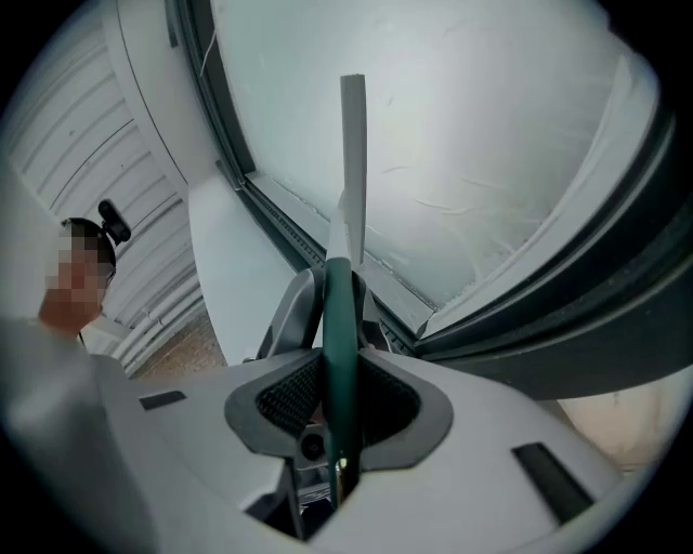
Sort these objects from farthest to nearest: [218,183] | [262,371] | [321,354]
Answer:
1. [218,183]
2. [321,354]
3. [262,371]

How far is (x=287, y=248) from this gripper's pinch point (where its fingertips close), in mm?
345

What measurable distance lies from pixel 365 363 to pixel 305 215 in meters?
0.366

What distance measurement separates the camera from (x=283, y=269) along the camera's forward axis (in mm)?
400

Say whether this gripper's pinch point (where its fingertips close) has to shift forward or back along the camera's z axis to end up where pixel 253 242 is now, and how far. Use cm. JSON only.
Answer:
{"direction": "forward", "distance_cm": 34.5}

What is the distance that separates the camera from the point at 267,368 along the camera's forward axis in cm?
6.6

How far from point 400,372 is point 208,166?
1.490 meters

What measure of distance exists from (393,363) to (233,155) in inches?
27.38

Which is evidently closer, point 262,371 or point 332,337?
point 262,371

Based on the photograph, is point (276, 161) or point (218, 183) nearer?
point (276, 161)

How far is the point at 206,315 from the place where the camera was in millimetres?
1466

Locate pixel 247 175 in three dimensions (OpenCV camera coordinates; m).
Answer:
(-0.374, -0.377, 0.519)

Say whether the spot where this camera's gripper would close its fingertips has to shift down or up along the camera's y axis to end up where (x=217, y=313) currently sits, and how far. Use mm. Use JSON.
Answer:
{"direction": "down", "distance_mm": 46}

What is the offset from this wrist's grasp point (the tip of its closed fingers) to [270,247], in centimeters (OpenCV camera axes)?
(-20.5, -12.8, 33.3)

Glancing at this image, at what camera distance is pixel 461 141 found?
100 mm

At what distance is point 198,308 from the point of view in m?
1.394

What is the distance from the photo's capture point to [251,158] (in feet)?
1.630

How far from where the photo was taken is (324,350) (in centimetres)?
9.3

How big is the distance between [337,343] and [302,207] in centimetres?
38.1

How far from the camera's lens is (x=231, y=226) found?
1.635ft

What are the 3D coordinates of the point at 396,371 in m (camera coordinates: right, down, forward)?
(0.025, 0.046, 0.068)

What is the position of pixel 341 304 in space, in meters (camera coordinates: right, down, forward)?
(-0.002, 0.020, 0.102)

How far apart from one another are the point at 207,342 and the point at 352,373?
198.4 centimetres

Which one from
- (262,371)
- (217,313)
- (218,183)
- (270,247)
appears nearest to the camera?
(262,371)

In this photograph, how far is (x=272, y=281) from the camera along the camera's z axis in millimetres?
384

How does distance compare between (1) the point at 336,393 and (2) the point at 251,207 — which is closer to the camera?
(1) the point at 336,393

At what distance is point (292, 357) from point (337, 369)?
0.026 m
